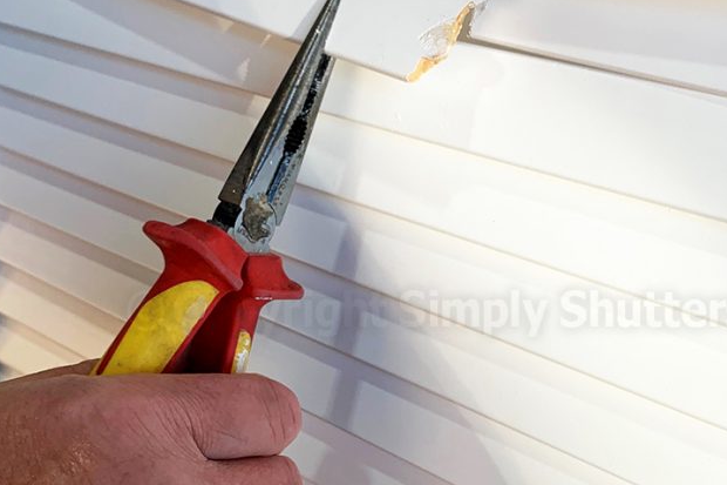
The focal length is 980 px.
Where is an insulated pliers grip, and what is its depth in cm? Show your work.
Pixel: (175, 297)
Edges: (128, 374), (219, 228)
Size in the image = sqrt((219 - 128)**2 + (374 - 228)**2) = 172 px
Actual size ~ 4.6 cm
Depth = focal length * actual size / size in the image = 980 * 4.6 / 172 = 26.2 cm
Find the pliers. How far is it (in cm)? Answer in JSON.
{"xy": [229, 240], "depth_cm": 26.4}
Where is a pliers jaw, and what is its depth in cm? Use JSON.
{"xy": [278, 142], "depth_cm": 27.9}
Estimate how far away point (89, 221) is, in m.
0.382
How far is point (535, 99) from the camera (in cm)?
27.9
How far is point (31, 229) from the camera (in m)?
0.407
